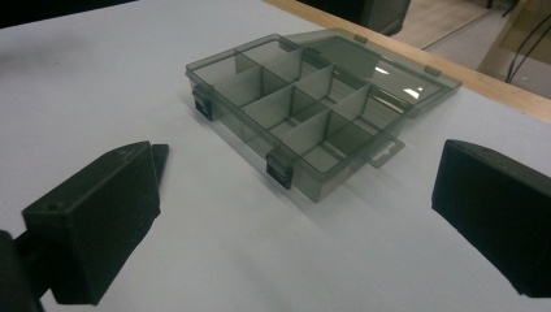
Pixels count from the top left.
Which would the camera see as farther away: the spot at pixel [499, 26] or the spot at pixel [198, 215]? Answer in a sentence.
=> Of the spot at pixel [499, 26] and the spot at pixel [198, 215], the one with the larger depth is the spot at pixel [499, 26].
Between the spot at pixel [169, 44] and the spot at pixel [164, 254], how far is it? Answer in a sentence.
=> As the crow flies, the spot at pixel [164, 254] to the spot at pixel [169, 44] is 325 mm.
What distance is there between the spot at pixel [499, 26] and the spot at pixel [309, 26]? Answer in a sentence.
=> The segment joining the spot at pixel [499, 26] and the spot at pixel [309, 26] has a length of 2695 mm.
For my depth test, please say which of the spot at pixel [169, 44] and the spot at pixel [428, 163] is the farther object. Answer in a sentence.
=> In this photo, of the spot at pixel [169, 44] and the spot at pixel [428, 163], the more distant one is the spot at pixel [169, 44].
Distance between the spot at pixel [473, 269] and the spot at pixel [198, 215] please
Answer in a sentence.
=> A straight line from the spot at pixel [473, 269] to the spot at pixel [198, 215] would be 207 mm long.
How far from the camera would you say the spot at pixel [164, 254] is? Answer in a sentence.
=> Seen from the camera, the spot at pixel [164, 254] lies at a depth of 201 mm.
